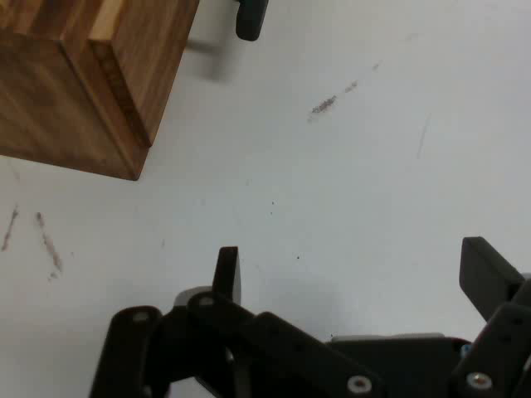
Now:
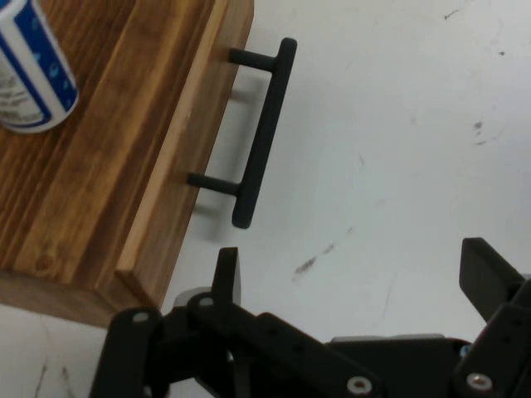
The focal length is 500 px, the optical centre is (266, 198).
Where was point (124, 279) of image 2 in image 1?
[101, 61]
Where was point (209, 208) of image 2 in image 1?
[207, 43]
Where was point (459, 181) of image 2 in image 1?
[502, 14]
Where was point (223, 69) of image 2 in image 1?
out of view
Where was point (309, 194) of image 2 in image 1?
[327, 29]
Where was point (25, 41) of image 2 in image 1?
out of view
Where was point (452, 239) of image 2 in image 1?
[496, 75]
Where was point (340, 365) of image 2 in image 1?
on the gripper
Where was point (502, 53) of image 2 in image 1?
out of view
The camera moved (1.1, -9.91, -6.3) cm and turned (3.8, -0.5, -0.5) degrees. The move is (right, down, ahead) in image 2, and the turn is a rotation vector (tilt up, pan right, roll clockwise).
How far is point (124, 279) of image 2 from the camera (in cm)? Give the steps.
Same point in image 1: (101, 61)
Lens distortion: small
Without the rotation = (101, 61) rotated by (-3.8, 0.5, 0.5) degrees = (109, 95)
Disparity in y = 95 − 279 = -184 px
Pixels from centre = 95 − 198 = -103 px
Depth = (focal length × move down − pixels from centre × move ahead) / disparity = (500 × (-9.91) − (-103) × (-6.3)) / (-184) = (-4955 − 648.9) / (-184) = -5603.9 / (-184) = 30.5 cm
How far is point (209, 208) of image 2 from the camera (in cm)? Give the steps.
Same point in image 1: (207, 43)
Lens distortion: small
Without the rotation = (207, 43) rotated by (-3.8, 0.5, 0.5) degrees = (214, 78)
Disparity in y = 78 − 208 = -130 px
Pixels from centre = 78 − 198 = -120 px
Depth = (focal length × move down − pixels from centre × move ahead) / disparity = (500 × (-9.91) − (-120) × (-6.3)) / (-130) = (-4955 − 756) / (-130) = -5711 / (-130) = 43.9 cm
